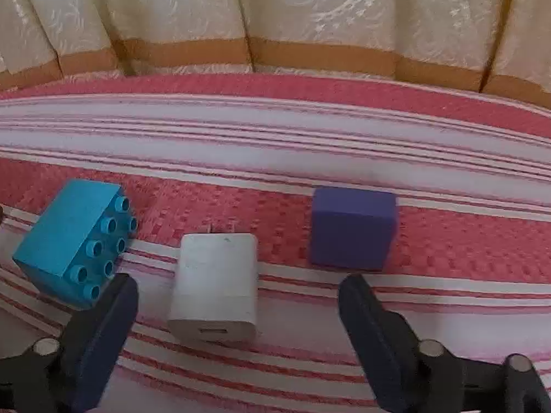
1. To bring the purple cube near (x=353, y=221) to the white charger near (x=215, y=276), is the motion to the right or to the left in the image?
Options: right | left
left
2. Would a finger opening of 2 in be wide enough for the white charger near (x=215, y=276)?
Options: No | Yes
Yes
